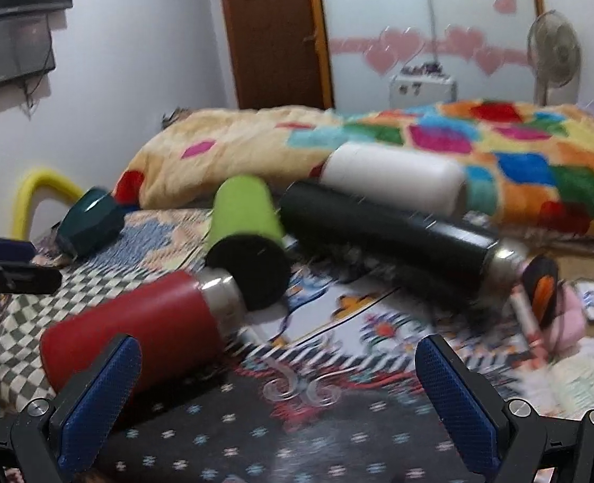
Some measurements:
1. Check whether the distance from the camera to the black flask @ (398, 230) is below 19 inches.
Yes
2. Who's closer to the camera, the point at (171, 99) or the dark teal cup @ (93, 220)?
The dark teal cup @ (93, 220)
3. Work out how much farther the colourful quilt @ (445, 135) lies from the camera than the white flask @ (392, 180) does. Answer in inches. A rough figure will do.
18 inches
4. What's the depth of the green flask @ (247, 220) in this frame? Answer in inches. A rough figure will do.
9 inches
5. Could you figure out which of the red flask @ (133, 326) and the point at (207, 41) is farther away?
The point at (207, 41)
6. Depth estimate for the point at (521, 42), please. Answer in inches. A rough figure will do.
57 inches
7. distance from camera to the point at (286, 153)? Answer in inches. A rough figure will do.
24 inches
8. depth from camera for the point at (411, 427)
Answer in inches. A rough figure will do.
6 inches
